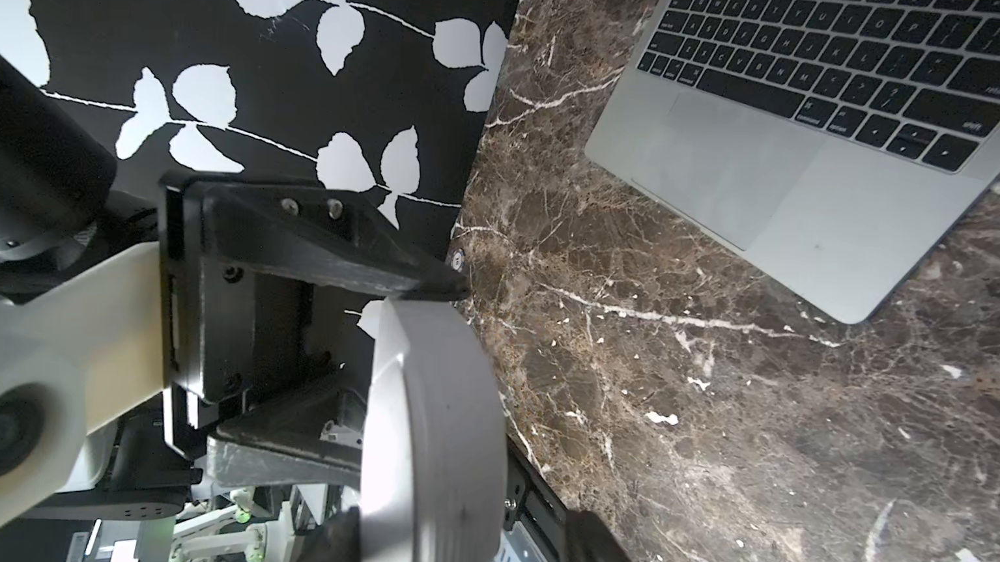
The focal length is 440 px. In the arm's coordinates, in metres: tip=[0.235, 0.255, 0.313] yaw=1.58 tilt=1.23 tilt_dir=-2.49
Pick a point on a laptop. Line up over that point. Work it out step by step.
Laptop: at (859, 56)
Where the gripper would land: (458, 527)
Gap right in the image: about 0.038 m
Gap up in the image: about 0.251 m
Image right, in the arm's axes = (cos(yaw), sin(yaw)) = (cos(1.58), sin(1.58)) = (-0.009, 1.000)
Image up, in the arm's axes = (-sin(yaw), cos(yaw)) = (-1.000, -0.009)
Move = gap right * image right + gap up * image up = 0.038 * (-0.009, 1.000) + 0.251 * (-1.000, -0.009) = (-0.251, 0.036) m
Goal = tip + move = (0.235, 0.255) + (-0.251, 0.036) = (-0.016, 0.291) m
Distance to move = sqrt((-0.251)^2 + 0.036^2) = 0.254 m
Already lined up (within 0.02 m)? 0.254 >= 0.02, so no
